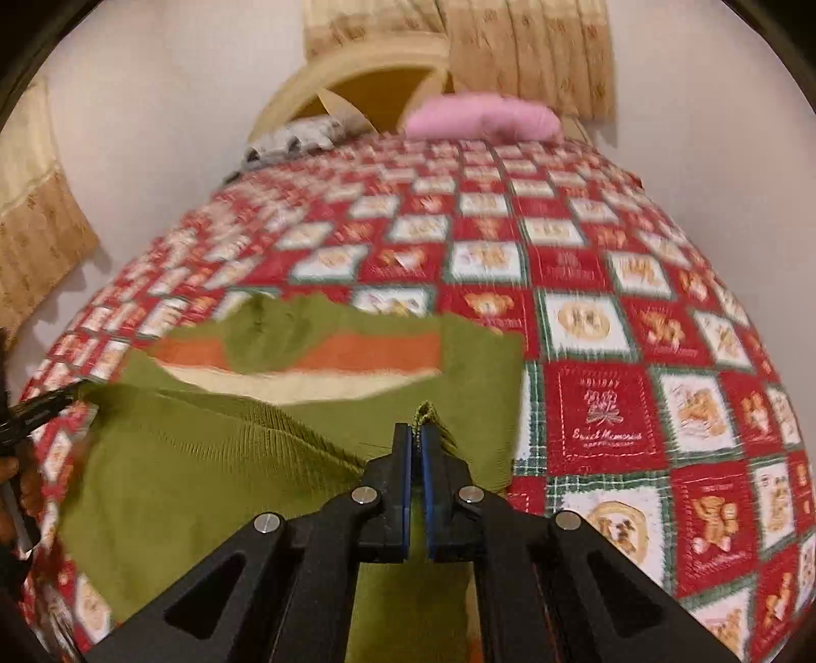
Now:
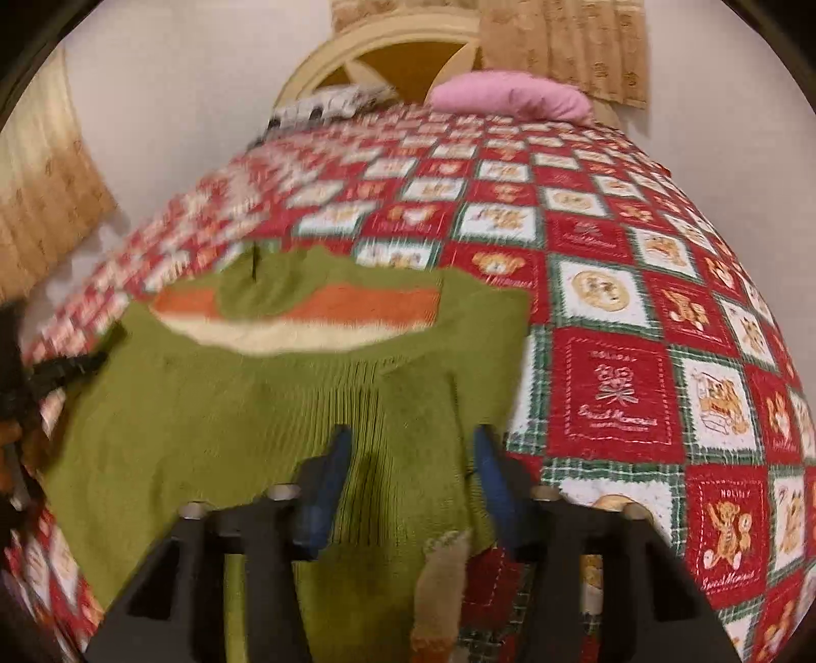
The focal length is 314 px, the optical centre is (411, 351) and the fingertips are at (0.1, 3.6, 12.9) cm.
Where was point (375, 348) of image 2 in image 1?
[389, 394]
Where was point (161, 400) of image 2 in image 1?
[184, 453]
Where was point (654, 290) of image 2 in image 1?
[632, 314]
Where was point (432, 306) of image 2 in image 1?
[436, 352]
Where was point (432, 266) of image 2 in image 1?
[431, 312]
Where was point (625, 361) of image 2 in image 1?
[609, 385]
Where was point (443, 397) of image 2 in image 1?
[459, 435]
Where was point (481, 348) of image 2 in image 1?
[484, 388]
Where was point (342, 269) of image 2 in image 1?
[347, 317]
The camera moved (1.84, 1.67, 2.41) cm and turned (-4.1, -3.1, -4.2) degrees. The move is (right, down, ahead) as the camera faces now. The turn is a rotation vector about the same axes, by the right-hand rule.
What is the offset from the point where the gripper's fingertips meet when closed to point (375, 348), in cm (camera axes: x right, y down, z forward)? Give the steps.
Same point in image 1: (389, 394)
Lens distortion: small
Without the rotation = (389, 394) rotated by (4.1, 3.1, 4.2) degrees = (404, 370)
Disparity in x = 404 - 375 = 29 px
Pixels from centre = 404 - 411 = -7 px
Depth = (focal length * move right - pixels from centre * move ahead) / disparity = (314 * 1.84 - (-7) * 2.41) / 29 = (577.76 - (-16.87)) / 29 = 594.63 / 29 = 20.5 cm
Right of the camera = (x - centre x) * depth / focal length = (375 - 411) * 20.5 / 314 = -2.4 cm
Down from the camera = (y - centre y) * depth / focal length = (348 - 351) * 20.5 / 314 = -0.2 cm
From the fingertips = (right, down, depth) - fingertips = (-2.4, -0.2, 20.5) - (0.1, 3.6, 12.9) = (-2.5, -3.8, 7.6) cm
Would closing now pinch that exact spot? no
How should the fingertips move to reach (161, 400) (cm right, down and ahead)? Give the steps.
Same point in image 1: (184, 453)
Lens distortion: too large to triangulate
Depth by eye ≈ 18.7 cm
Right of the camera ≈ -19.8 cm
Down from the camera ≈ 3.9 cm
From the fingertips = (right, down, depth) - fingertips = (-19.8, 3.9, 18.7) - (0.1, 3.6, 12.9) = (-19.9, 0.3, 5.8) cm
Would closing now pinch that exact spot? no
